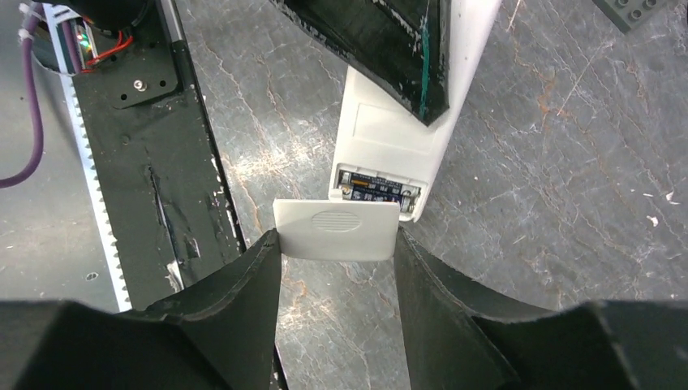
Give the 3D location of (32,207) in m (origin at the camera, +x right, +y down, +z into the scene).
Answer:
(-0.302, 0.012, 0.338)

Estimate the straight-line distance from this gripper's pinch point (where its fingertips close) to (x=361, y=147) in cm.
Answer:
4.9

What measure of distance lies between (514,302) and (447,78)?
0.324 ft

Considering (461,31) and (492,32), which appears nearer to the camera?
(461,31)

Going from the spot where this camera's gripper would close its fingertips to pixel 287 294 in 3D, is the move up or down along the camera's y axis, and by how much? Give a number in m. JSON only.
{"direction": "down", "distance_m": 0.073}

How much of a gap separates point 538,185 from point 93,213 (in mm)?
414

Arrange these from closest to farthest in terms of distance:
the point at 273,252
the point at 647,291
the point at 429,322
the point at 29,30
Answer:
the point at 429,322
the point at 273,252
the point at 647,291
the point at 29,30

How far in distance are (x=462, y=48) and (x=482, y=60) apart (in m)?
0.208

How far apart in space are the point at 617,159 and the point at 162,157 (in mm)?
415

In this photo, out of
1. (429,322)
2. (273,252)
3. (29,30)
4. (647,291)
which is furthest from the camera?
(29,30)

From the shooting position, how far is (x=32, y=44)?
348 millimetres

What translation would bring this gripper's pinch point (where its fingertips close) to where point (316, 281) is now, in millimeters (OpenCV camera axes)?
(-22, 61, 169)

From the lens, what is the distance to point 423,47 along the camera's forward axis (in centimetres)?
13.5

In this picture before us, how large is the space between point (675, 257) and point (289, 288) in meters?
0.336

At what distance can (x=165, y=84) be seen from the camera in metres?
0.330

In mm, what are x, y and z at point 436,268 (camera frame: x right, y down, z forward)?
(26, 21, 99)

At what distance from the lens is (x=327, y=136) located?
326mm

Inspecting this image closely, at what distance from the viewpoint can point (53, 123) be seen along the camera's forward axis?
1.124 ft

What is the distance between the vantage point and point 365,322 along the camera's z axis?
313 mm

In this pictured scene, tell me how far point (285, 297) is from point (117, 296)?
0.528 ft

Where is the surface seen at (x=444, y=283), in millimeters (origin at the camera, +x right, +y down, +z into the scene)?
(25, 22, 87)

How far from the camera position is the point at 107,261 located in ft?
1.081

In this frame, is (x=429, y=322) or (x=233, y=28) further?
(x=233, y=28)

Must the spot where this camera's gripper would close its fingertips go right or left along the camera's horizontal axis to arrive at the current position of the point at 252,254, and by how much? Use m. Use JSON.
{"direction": "left", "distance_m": 0.027}

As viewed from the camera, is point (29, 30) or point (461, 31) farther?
point (29, 30)

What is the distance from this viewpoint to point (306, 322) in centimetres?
31.7

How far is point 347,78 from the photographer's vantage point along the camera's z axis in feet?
0.513
